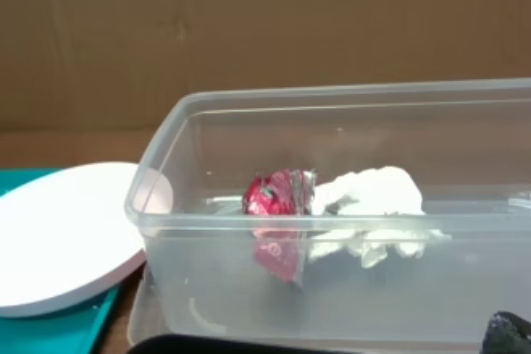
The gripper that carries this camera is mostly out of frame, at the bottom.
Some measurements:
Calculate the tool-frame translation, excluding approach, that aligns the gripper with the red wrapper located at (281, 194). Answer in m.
Move 0.039 m right and 0.131 m down.

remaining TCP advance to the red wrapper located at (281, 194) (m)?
Something like 0.281 m.

